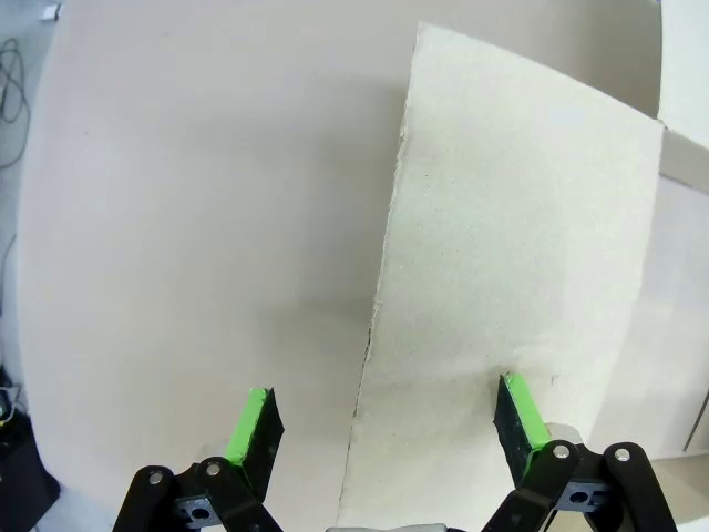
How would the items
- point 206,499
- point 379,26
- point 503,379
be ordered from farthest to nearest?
1. point 379,26
2. point 503,379
3. point 206,499

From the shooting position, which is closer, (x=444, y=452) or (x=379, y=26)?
(x=444, y=452)

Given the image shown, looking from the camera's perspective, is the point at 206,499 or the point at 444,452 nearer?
the point at 206,499

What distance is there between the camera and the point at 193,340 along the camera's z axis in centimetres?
27.8

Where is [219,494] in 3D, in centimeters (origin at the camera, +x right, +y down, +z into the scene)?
(-3.4, 5.6, 8.7)

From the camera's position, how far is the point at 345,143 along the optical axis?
0.247m

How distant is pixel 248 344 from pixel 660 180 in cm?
33.4

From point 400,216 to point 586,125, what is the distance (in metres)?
0.082

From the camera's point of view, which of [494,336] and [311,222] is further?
[311,222]

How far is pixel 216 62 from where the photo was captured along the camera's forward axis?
0.239 metres

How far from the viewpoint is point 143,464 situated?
30.6cm

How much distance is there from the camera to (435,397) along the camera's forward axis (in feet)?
0.454

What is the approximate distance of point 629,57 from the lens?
0.222 meters

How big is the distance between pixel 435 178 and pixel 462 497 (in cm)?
13.1

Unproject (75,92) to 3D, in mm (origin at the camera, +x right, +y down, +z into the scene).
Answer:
(-224, -144, 245)

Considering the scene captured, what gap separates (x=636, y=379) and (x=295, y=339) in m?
0.279

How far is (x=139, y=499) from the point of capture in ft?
0.274

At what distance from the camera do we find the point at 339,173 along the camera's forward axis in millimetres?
251

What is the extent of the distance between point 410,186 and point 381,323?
0.045 metres

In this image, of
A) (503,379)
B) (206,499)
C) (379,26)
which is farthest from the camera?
(379,26)

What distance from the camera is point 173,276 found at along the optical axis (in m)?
0.270

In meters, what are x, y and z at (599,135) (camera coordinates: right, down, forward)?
(0.094, -0.052, 0.128)

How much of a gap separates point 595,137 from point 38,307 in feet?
1.364
